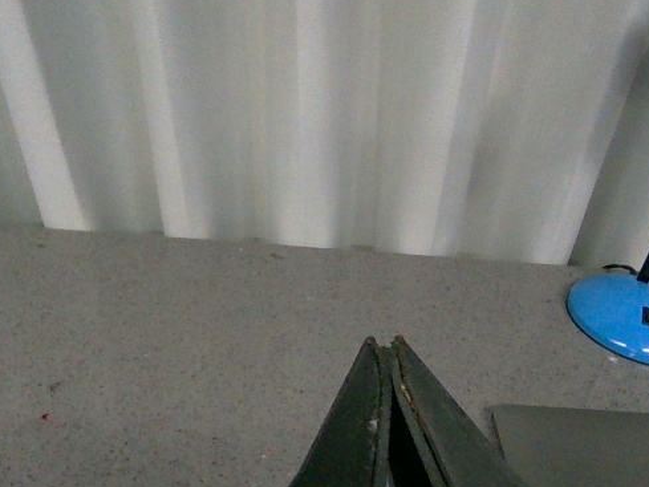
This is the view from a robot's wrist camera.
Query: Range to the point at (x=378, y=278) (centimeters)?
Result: 60.3 cm
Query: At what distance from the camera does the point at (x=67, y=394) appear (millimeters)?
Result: 433 mm
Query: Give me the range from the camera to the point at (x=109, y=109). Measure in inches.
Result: 23.1 in
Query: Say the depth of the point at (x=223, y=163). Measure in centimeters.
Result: 61.3 cm
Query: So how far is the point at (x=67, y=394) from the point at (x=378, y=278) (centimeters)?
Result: 33.3 cm
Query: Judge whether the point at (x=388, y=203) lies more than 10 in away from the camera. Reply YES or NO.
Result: YES
